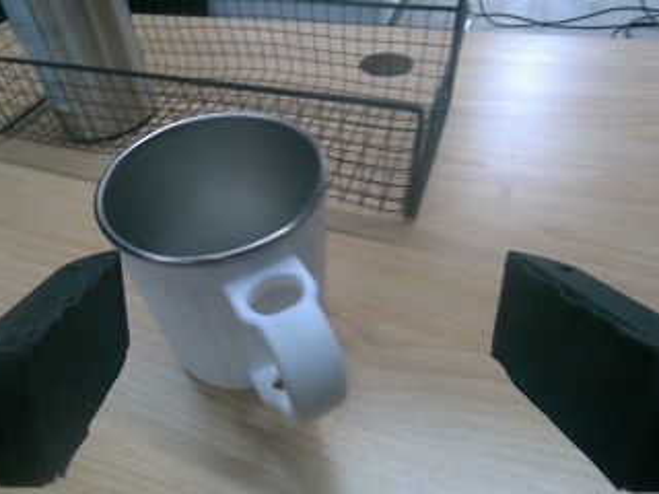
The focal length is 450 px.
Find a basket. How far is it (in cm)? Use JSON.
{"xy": [340, 66], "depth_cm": 42.6}
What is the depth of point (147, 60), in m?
0.487
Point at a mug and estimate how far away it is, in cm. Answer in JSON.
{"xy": [215, 256], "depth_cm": 13.9}
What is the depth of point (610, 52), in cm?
38.8
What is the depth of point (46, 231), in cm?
31.1
